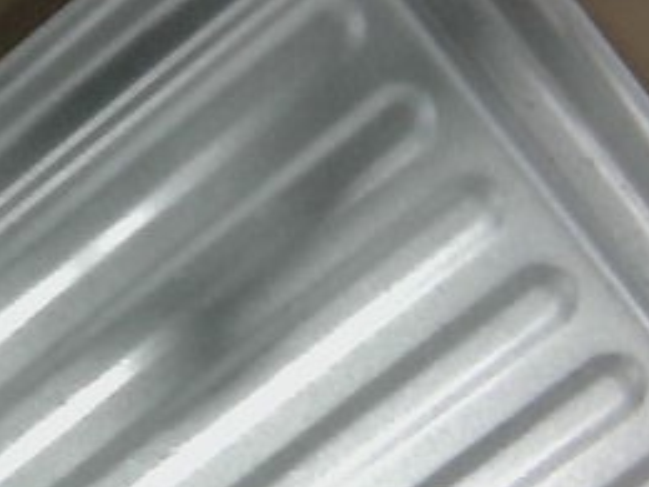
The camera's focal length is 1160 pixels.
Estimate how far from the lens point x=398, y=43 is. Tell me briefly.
Looking through the camera, point x=398, y=43 is about 0.204 m away.
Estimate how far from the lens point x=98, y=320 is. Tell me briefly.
Looking through the camera, point x=98, y=320 is about 0.205 m away.
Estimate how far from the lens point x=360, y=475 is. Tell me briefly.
Looking through the camera, point x=360, y=475 is about 0.212 m away.
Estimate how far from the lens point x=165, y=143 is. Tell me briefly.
Looking through the camera, point x=165, y=143 is about 0.202 m away.
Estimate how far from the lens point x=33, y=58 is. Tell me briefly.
Looking through the camera, point x=33, y=58 is about 0.194 m away.
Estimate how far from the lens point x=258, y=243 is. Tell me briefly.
Looking through the camera, point x=258, y=243 is about 0.206 m away.
